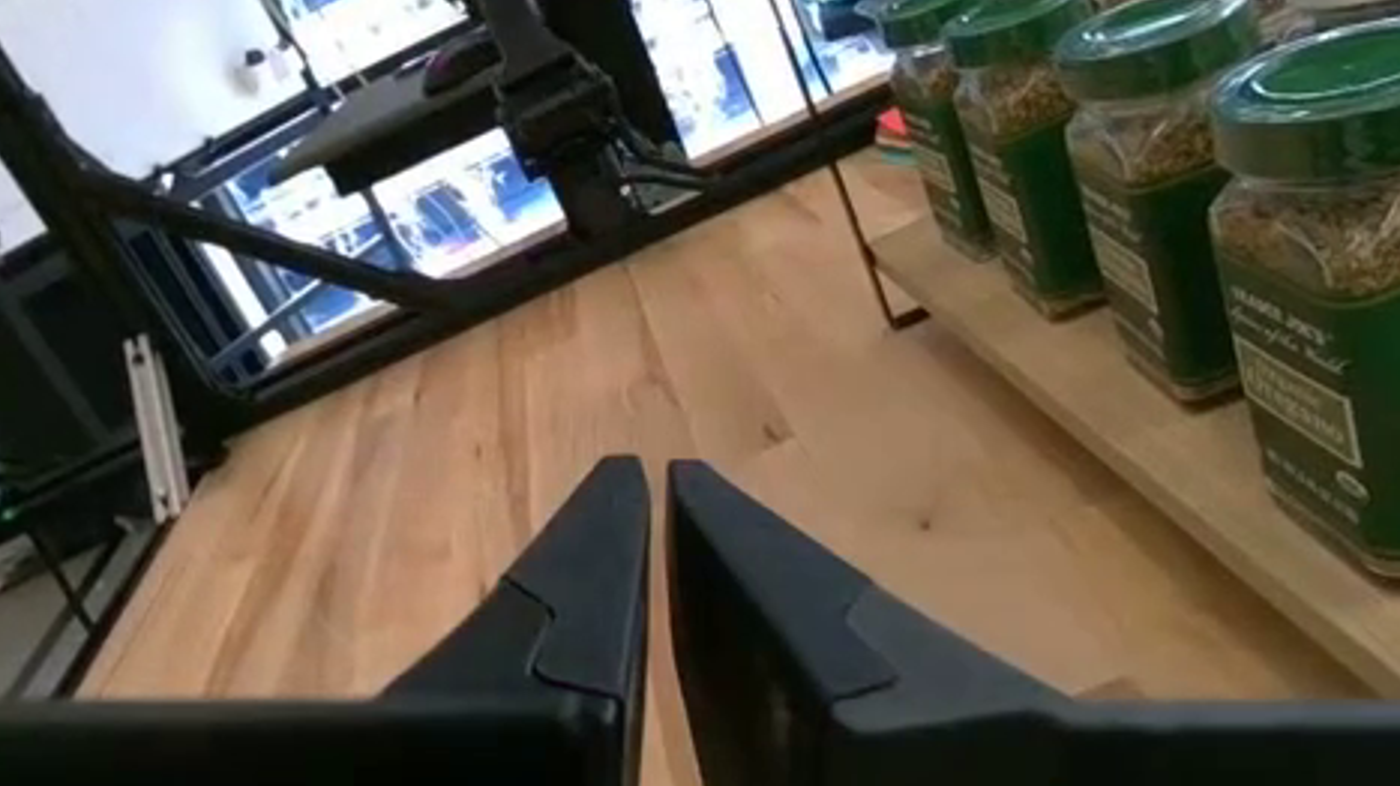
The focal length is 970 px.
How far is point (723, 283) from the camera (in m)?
0.616
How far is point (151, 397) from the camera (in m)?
0.737
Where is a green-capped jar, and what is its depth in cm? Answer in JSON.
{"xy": [1362, 148], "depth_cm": 17.2}
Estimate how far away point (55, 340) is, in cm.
277.6
